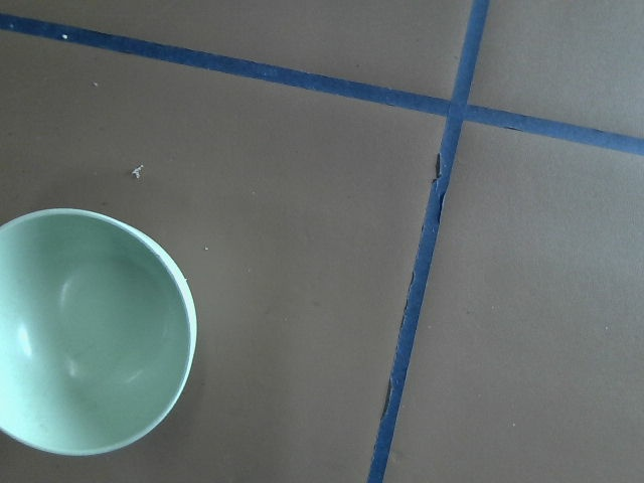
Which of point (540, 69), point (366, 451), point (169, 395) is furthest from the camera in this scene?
point (366, 451)

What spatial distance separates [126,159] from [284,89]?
0.361 ft

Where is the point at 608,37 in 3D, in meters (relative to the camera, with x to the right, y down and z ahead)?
(0.175, -0.124, 0.284)

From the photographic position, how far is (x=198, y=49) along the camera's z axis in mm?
290

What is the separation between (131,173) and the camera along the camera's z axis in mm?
297

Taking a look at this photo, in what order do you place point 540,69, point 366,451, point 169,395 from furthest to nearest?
point 366,451
point 540,69
point 169,395

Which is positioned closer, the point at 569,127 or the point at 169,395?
the point at 169,395

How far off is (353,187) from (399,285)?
69 millimetres

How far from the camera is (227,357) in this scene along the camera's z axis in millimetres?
306

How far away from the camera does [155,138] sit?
0.968 ft

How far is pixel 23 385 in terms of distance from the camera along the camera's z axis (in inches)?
10.65

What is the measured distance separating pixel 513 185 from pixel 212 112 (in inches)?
7.67

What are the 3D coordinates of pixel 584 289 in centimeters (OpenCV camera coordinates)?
(16.7, 3.2, 29.7)

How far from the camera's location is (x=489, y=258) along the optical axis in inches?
11.68

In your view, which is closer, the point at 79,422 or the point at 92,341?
the point at 79,422

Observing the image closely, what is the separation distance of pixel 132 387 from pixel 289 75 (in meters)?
0.21

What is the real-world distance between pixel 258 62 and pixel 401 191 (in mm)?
121

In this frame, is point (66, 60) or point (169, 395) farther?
point (66, 60)

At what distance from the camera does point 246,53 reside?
289 mm

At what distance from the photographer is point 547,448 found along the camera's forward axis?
1.003 ft

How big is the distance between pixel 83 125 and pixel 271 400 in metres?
0.21

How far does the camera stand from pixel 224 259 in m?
0.30

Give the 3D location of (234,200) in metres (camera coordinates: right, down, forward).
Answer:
(-0.056, -0.025, 0.297)
